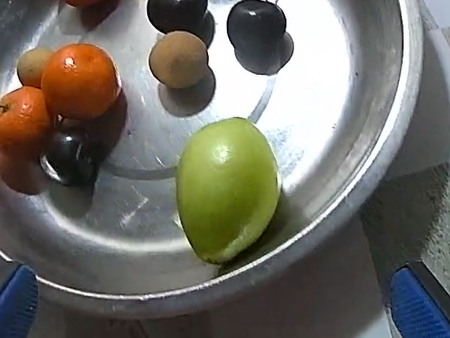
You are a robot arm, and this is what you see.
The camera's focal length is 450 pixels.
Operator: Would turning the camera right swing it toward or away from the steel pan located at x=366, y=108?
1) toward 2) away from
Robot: 1) toward
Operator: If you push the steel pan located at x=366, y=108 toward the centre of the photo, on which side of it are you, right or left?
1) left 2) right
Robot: 2) right
